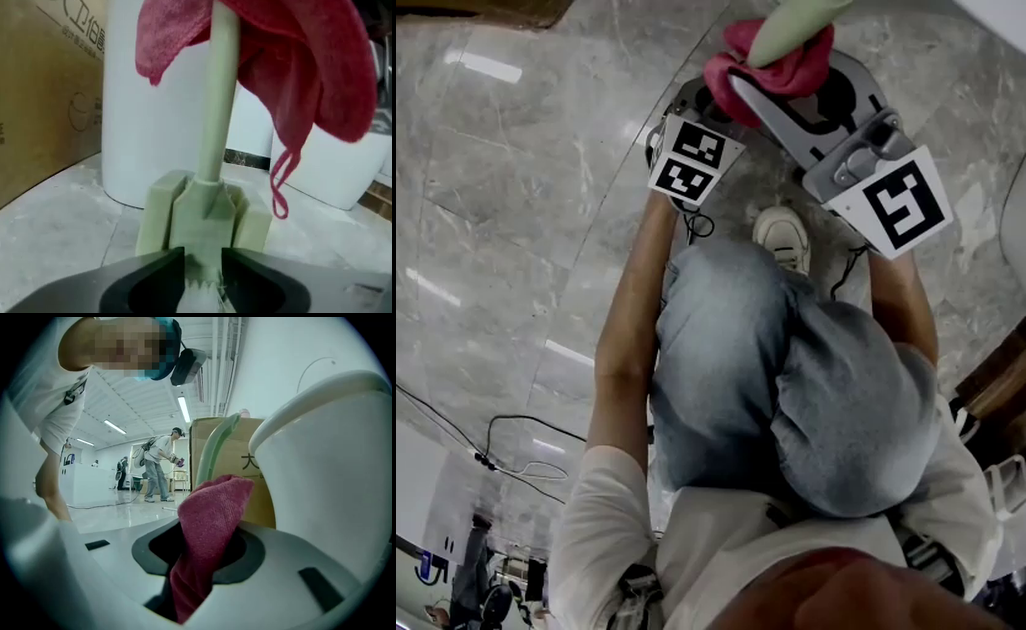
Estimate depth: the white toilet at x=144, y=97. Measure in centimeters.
approximately 19.6 cm
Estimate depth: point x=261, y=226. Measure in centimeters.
approximately 10.5 cm
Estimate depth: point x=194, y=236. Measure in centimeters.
approximately 10.2 cm
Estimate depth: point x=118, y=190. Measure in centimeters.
approximately 24.2 cm
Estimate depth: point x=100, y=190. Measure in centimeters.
approximately 27.7 cm
